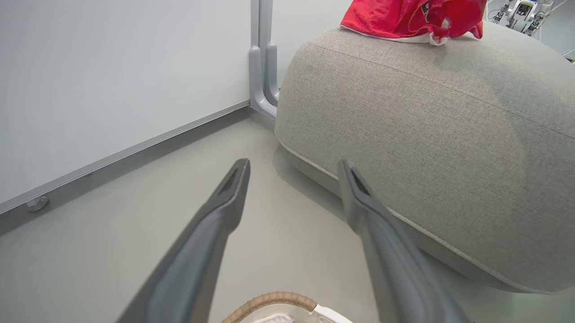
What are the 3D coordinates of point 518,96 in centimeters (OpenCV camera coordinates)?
(28.6, -6.9, 25.6)

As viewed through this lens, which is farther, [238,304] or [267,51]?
[267,51]

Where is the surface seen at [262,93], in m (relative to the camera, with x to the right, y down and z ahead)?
(-0.079, -0.188, 0.696)

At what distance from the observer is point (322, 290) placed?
1.230 feet

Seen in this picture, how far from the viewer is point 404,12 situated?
1.037 feet

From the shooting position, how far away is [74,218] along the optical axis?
418 millimetres

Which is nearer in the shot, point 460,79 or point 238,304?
point 460,79

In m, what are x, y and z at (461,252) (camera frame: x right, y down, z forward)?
(0.275, 0.160, 0.334)

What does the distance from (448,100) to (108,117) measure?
57.7cm

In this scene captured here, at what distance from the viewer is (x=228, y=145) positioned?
2.099 feet

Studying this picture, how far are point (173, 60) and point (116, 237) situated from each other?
37.4 centimetres

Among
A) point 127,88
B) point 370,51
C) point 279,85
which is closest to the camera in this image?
point 370,51

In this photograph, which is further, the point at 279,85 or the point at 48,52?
the point at 279,85

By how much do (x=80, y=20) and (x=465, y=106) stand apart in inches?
22.30

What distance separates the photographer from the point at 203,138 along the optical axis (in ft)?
2.142

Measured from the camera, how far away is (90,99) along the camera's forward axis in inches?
15.02

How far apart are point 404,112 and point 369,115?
4.8cm

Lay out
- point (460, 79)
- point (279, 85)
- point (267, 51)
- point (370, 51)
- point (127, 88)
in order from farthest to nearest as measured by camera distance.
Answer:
point (279, 85)
point (267, 51)
point (127, 88)
point (370, 51)
point (460, 79)

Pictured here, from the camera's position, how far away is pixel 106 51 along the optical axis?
1.199ft

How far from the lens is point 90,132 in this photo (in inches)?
15.95

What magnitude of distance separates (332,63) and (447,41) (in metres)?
0.183

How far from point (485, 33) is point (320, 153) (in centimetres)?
36.9

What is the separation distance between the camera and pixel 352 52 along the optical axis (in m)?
0.346
